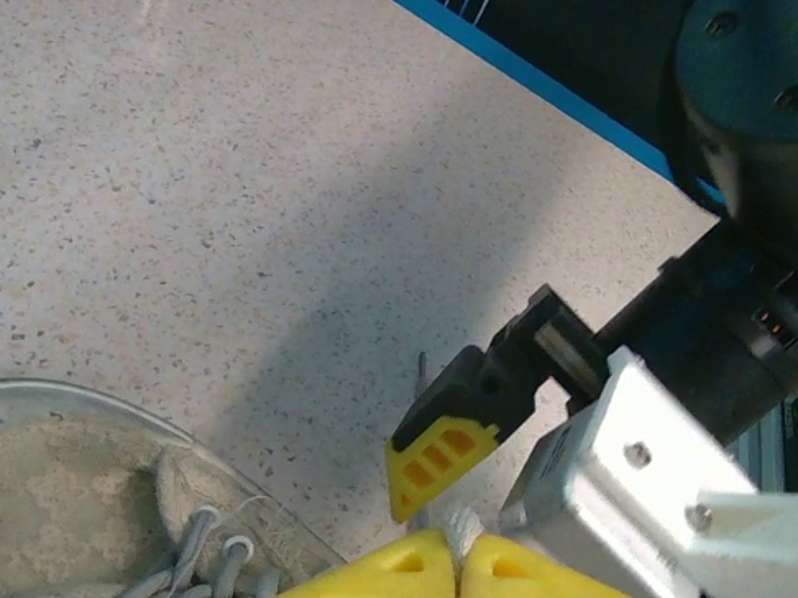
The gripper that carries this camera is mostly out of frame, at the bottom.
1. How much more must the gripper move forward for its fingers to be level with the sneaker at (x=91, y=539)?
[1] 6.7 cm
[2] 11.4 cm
[1]
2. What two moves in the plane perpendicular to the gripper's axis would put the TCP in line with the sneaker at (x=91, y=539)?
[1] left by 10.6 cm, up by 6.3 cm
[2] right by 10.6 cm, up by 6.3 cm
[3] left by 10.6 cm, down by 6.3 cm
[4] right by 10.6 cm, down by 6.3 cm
[3]
